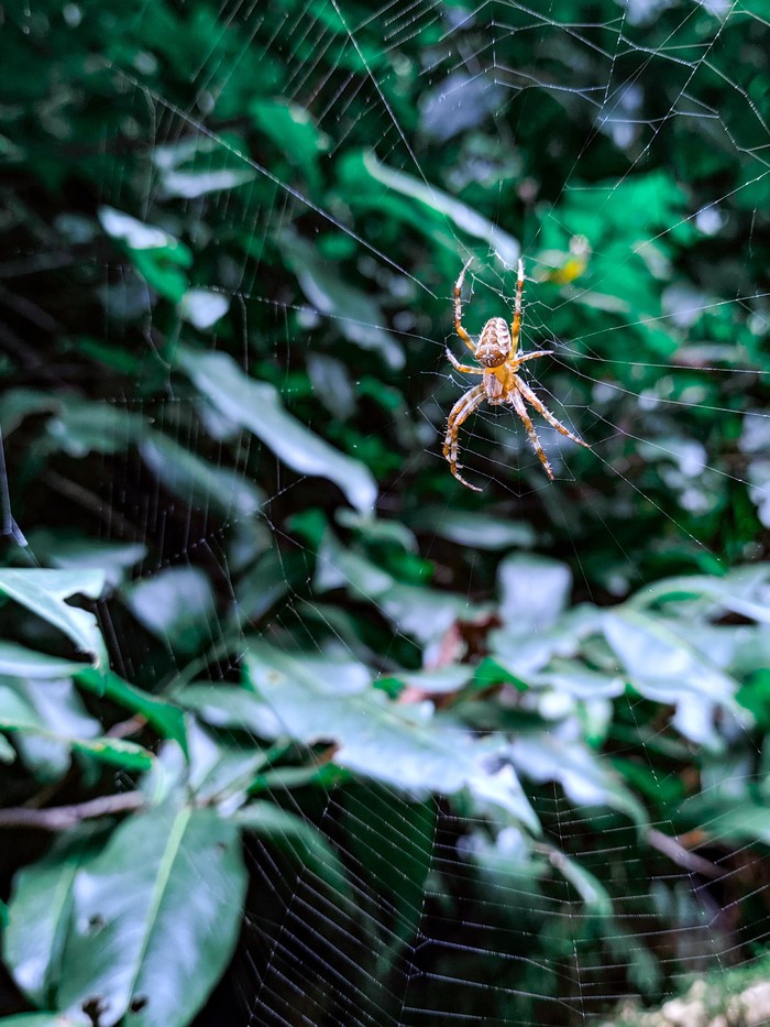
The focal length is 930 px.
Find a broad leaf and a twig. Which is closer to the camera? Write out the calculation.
Broad leaf: pixel (276, 425), depth ≈ 21.1 cm
Twig: pixel (682, 854), depth ≈ 26.3 cm
Comparison: 21.1 < 26.3
Answer: broad leaf
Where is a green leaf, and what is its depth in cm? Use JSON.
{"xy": [377, 731], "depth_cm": 19.1}
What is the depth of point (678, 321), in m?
0.268
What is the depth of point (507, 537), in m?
0.248
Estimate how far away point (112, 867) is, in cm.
19.0
